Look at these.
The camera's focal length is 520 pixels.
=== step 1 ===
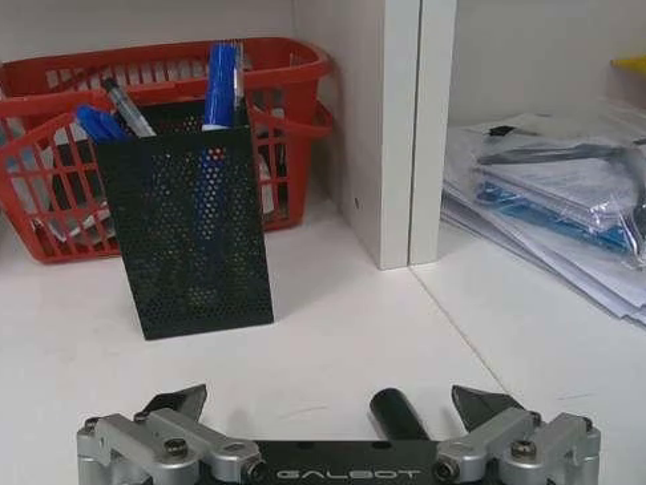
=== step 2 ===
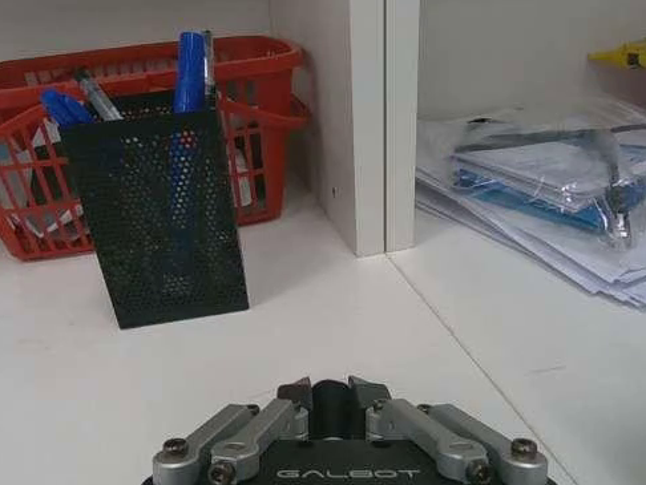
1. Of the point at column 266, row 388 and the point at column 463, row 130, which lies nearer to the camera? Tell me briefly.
The point at column 266, row 388 is the nearer one.
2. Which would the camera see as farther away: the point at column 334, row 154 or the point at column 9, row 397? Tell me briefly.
The point at column 334, row 154, it's more distant.
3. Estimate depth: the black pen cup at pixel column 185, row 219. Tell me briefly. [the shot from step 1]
0.249 m or so.
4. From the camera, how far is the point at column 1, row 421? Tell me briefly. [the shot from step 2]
Roughly 0.220 m from the viewpoint.
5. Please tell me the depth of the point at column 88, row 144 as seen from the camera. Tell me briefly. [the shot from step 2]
It's 0.231 m away.
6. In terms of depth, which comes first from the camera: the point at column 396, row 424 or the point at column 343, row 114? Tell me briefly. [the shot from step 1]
The point at column 396, row 424 is nearer the lens.
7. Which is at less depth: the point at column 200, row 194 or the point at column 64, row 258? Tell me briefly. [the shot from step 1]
The point at column 200, row 194, I think.
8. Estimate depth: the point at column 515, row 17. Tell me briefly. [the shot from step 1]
About 0.536 m.
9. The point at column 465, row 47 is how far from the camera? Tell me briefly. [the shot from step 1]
Around 0.537 m.
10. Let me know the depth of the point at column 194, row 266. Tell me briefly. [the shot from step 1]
That's 0.262 m.
